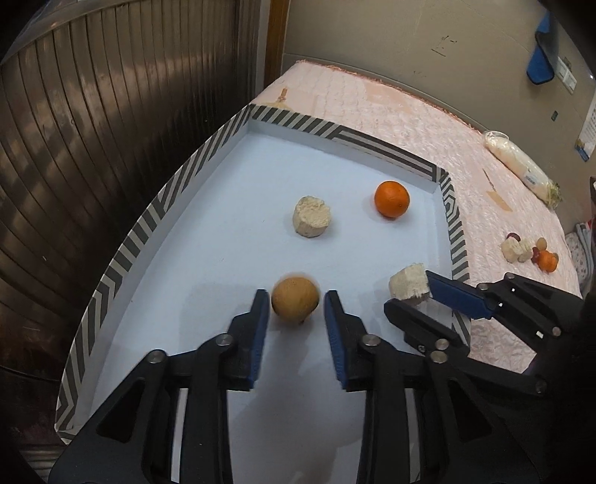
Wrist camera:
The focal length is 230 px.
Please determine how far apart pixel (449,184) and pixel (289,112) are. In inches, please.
About 7.0 inches

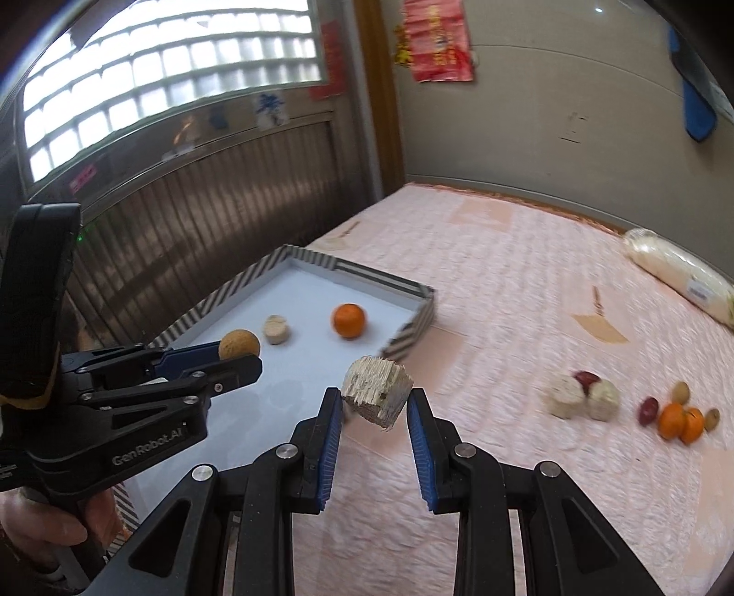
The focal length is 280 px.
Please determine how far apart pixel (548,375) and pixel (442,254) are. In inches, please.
About 8.6 inches

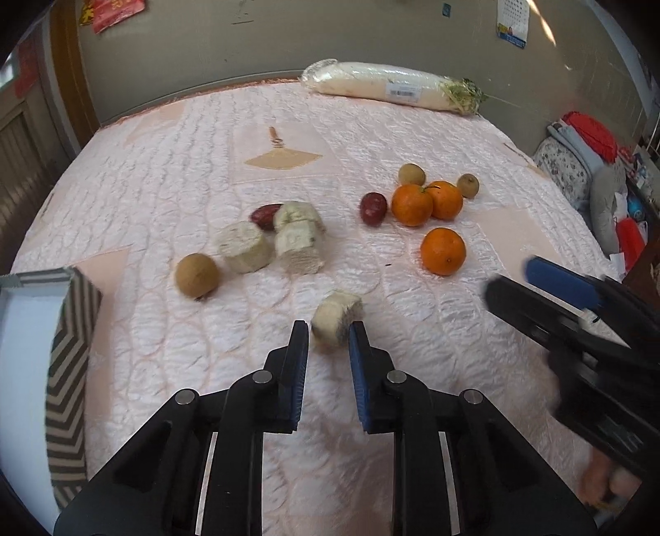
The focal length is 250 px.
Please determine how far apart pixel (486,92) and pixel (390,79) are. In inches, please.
About 26.9 inches

